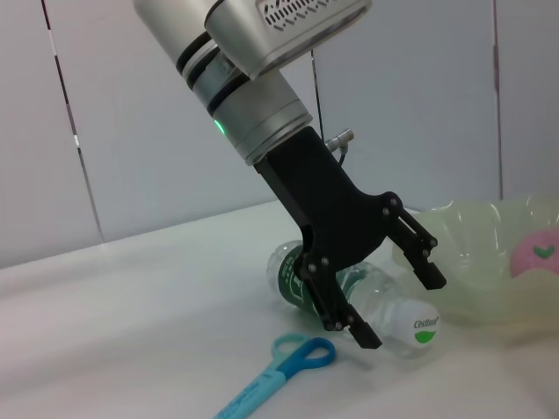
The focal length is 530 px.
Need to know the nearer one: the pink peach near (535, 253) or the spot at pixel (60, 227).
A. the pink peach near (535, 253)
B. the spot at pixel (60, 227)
A
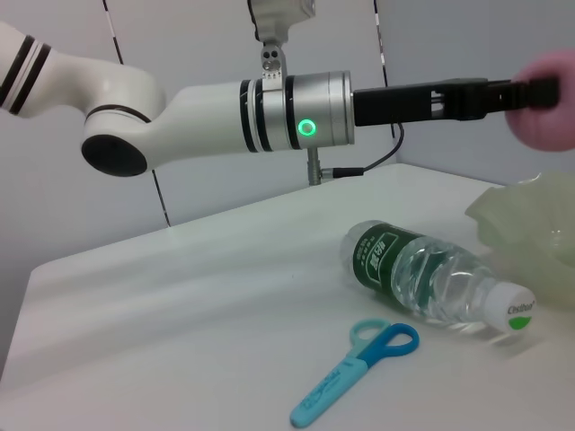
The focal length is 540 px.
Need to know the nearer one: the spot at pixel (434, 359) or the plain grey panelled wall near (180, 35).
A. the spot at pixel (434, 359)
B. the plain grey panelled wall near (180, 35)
A
